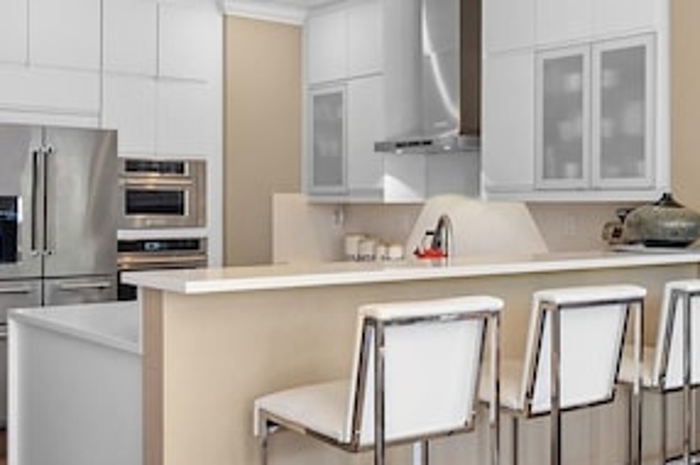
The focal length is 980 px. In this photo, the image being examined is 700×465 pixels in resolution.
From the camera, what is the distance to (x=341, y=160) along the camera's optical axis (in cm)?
650

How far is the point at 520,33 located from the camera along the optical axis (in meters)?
5.05

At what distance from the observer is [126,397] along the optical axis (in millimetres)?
3012

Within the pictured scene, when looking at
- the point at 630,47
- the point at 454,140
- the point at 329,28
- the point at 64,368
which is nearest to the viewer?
the point at 64,368

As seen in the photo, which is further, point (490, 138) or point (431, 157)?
point (431, 157)

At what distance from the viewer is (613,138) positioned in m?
4.62

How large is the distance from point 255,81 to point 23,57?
1.58 meters

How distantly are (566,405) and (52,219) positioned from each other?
3.67 metres

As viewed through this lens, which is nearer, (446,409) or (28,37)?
(446,409)

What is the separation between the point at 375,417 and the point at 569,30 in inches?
118

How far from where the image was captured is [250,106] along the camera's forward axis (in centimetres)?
667

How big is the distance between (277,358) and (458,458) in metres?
0.84

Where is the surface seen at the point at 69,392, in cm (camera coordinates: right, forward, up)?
(-95, 339, -54)

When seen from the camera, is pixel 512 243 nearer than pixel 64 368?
No

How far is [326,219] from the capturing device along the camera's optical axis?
704cm

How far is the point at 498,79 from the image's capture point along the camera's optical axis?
204 inches

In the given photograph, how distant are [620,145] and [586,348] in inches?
76.3

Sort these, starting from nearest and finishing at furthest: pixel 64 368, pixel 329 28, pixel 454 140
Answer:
pixel 64 368
pixel 454 140
pixel 329 28

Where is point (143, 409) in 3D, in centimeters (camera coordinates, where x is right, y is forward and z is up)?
(-60, 289, -52)

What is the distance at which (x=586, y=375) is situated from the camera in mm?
2932

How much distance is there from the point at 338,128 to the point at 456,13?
1282 millimetres

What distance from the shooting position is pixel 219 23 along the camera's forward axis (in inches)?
257

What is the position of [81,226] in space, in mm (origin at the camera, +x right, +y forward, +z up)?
(-1564, 5776, 38)
